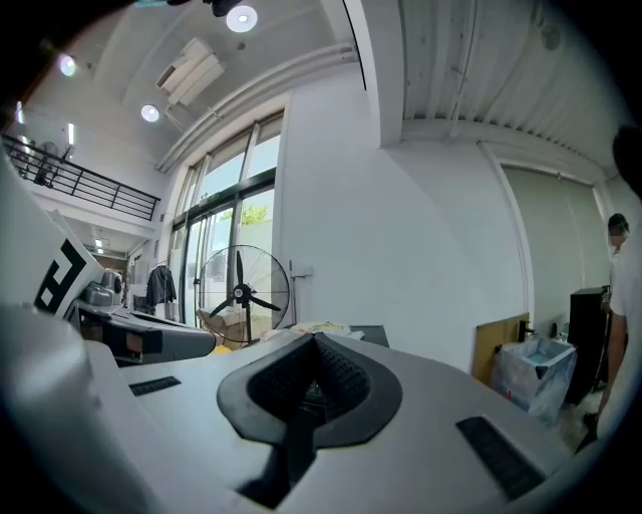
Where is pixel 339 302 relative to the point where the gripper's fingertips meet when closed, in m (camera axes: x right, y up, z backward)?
(0.160, -0.302, -1.042)

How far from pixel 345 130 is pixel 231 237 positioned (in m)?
1.971

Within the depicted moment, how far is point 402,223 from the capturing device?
1.090 metres

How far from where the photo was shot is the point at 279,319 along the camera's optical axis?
1.143 m

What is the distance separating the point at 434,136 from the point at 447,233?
3.384 ft

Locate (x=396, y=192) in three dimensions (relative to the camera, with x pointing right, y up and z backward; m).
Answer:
(0.642, 0.541, -1.135)

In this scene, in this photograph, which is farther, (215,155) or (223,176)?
(215,155)

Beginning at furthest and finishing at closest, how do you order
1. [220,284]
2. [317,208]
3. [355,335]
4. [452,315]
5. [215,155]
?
[215,155] → [220,284] → [317,208] → [452,315] → [355,335]

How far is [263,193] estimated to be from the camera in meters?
1.953

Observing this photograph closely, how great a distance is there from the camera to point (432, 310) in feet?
3.053

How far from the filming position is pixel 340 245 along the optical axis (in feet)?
3.982

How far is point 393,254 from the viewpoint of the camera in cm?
108.0

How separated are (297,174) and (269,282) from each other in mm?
1119

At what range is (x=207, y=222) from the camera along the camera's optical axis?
7.500 ft

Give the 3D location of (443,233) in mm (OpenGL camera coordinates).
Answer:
(961, 183, -981)

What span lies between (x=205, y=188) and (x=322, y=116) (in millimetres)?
2664

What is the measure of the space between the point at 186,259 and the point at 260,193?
80.16 inches

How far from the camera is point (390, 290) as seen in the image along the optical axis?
3.439 feet

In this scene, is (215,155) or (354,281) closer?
(354,281)

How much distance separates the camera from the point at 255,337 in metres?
1.219

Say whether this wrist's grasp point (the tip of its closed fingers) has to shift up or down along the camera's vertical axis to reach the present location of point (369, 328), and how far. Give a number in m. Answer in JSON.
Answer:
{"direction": "down", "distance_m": 0.337}

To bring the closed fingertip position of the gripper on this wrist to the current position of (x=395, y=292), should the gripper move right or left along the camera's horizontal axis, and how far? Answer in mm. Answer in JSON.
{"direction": "right", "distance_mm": 565}

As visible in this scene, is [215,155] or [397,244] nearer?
[397,244]

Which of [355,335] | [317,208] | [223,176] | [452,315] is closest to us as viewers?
[355,335]

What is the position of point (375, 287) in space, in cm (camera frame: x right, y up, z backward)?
(41.6, -22.9, -108.5)

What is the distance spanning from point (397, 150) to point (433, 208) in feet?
2.186

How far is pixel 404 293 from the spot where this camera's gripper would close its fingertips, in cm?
112.4
